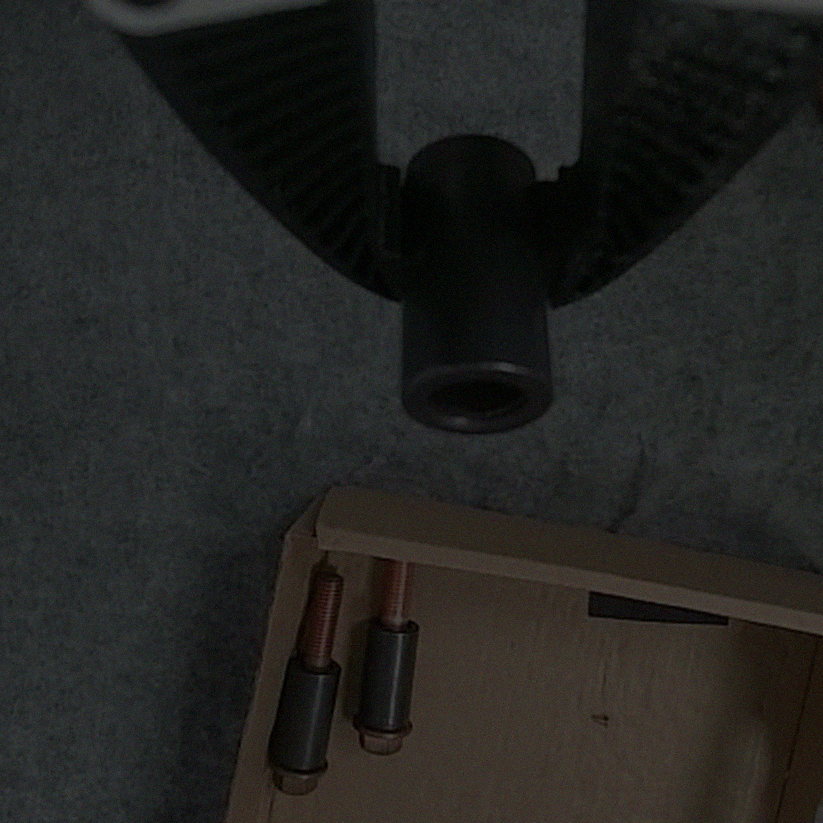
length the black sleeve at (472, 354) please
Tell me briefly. Roughly 4.4 centimetres at its longest.
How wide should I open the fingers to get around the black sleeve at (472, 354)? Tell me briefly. The black sleeve at (472, 354): about 2.0 centimetres.
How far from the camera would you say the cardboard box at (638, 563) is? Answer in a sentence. The cardboard box at (638, 563) sits about 27.7 centimetres away.
